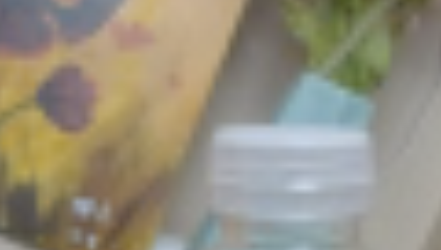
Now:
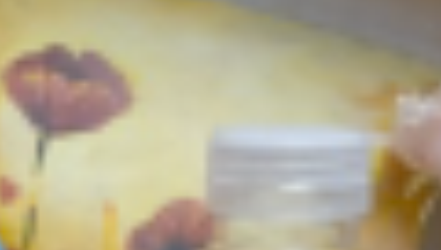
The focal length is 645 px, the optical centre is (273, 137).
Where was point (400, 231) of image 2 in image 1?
out of view
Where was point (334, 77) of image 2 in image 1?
out of view
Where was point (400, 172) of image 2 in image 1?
out of view
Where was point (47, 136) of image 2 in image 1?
out of view
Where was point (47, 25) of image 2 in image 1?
out of view
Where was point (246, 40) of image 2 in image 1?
out of view
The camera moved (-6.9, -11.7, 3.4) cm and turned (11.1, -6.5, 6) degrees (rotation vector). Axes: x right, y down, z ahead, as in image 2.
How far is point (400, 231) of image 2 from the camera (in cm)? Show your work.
Match in image 1: out of view, so can't triangulate
Depth ≈ 46.1 cm
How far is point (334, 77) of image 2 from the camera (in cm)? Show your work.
Match in image 1: out of view, so can't triangulate
Depth ≈ 49.0 cm
